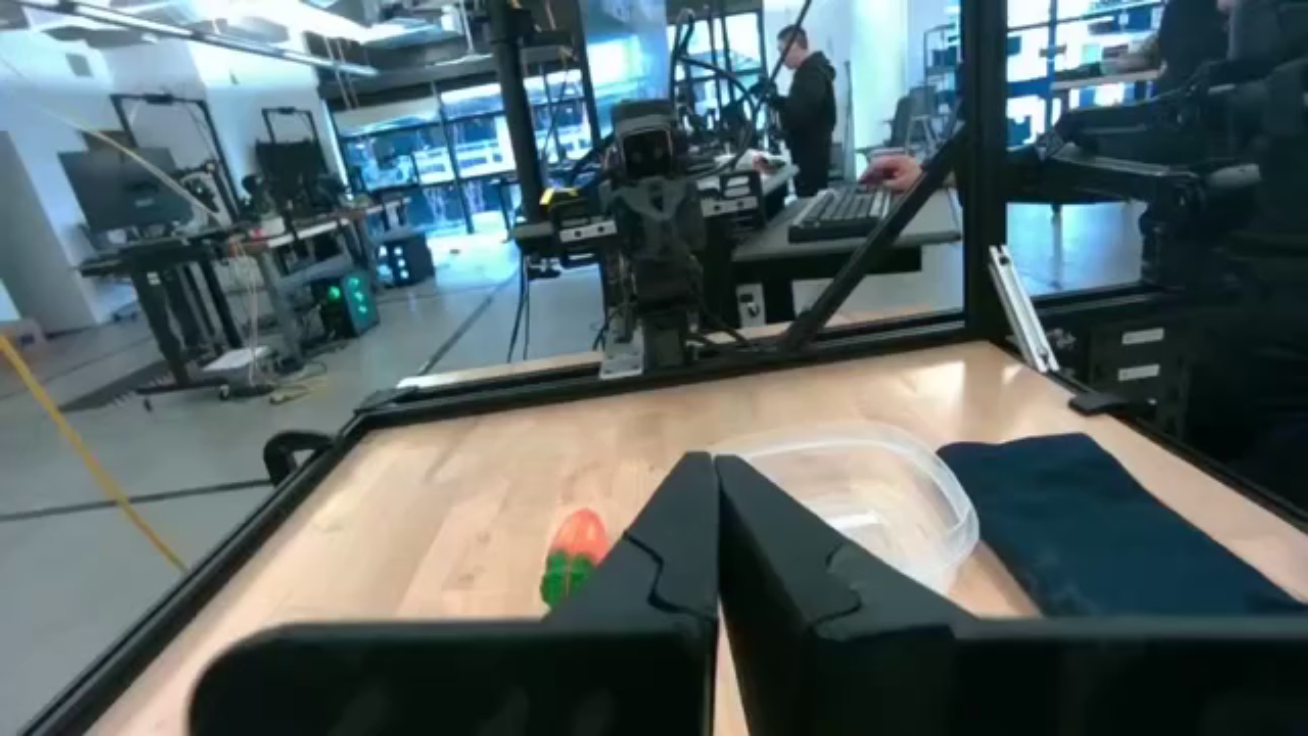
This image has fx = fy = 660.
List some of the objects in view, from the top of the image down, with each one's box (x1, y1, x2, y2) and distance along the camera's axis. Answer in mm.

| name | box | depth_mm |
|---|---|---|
| computer monitor | [255, 139, 329, 209] | 4256 |
| computer monitor | [59, 147, 192, 233] | 3507 |
| computer keyboard | [789, 188, 895, 243] | 1125 |
| black computer tower | [378, 231, 435, 286] | 4925 |
| black computer tower | [311, 272, 380, 339] | 4340 |
| clear plastic container | [711, 423, 979, 593] | 492 |
| dark blue cloth | [938, 433, 1306, 615] | 394 |

